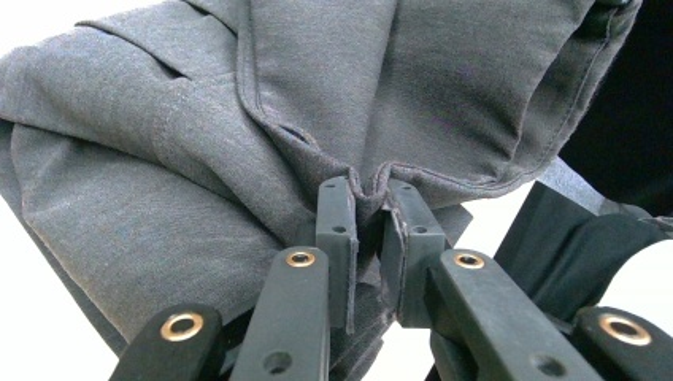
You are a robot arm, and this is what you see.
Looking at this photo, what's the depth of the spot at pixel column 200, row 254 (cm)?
Roughly 10.7 cm.
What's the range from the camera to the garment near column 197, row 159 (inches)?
Looks like 4.9 in.
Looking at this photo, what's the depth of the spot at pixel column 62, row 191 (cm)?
Somewhere near 14.2 cm.
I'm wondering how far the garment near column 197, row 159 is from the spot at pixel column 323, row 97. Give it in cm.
Straight line: 5.5 cm.
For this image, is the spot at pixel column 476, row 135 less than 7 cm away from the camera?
No.
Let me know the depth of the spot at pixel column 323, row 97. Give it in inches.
5.6 in, roughly.
